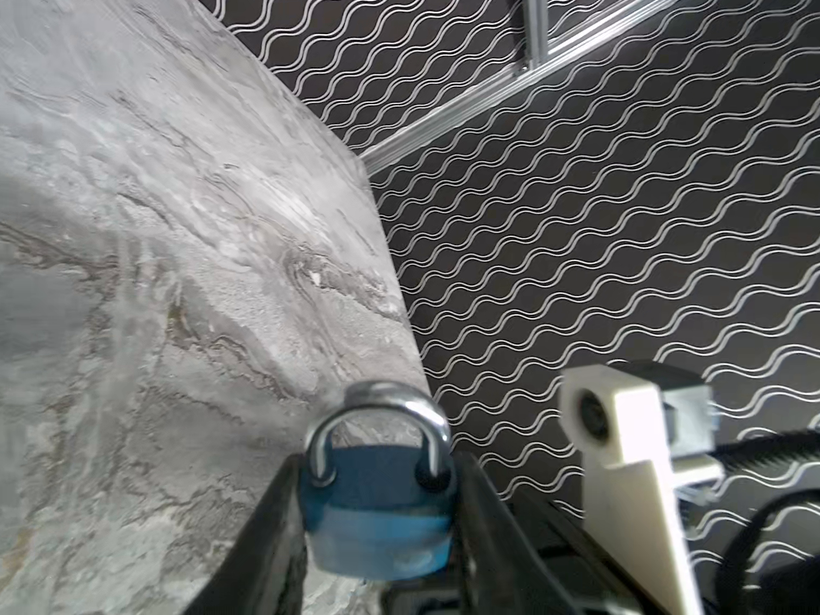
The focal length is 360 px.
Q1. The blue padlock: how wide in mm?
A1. 36 mm

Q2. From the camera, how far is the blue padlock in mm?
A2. 80 mm

